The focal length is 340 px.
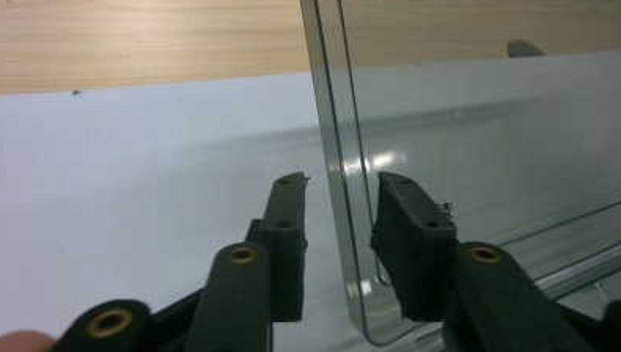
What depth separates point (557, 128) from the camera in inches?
9.71

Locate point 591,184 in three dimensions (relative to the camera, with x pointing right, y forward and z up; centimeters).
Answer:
(19.3, 22.9, -0.6)

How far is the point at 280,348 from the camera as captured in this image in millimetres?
136

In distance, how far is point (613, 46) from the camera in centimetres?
36.3

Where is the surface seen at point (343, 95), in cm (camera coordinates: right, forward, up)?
(2.0, 20.5, 4.9)

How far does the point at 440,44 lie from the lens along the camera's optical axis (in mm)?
286

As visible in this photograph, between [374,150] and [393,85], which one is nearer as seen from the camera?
[374,150]

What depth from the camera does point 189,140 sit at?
0.546 ft

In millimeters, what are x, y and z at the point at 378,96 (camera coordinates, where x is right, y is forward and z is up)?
(42, 212, 49)

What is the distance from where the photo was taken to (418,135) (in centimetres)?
20.6

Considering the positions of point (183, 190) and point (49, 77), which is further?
point (49, 77)

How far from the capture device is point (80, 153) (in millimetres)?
150

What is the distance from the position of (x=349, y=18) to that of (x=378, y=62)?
4.7cm

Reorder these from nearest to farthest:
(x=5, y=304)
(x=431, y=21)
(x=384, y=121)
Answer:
(x=5, y=304) < (x=384, y=121) < (x=431, y=21)

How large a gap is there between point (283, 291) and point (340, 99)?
0.146m

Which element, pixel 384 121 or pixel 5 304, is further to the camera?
pixel 384 121

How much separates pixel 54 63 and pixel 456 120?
0.241m

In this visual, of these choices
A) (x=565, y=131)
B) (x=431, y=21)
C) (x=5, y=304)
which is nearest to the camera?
(x=5, y=304)

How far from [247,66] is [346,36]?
0.085 meters

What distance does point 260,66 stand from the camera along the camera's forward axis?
22.7 cm

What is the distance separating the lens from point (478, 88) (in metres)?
0.241

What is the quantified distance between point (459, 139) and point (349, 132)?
2.95 inches

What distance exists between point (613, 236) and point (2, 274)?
0.318m
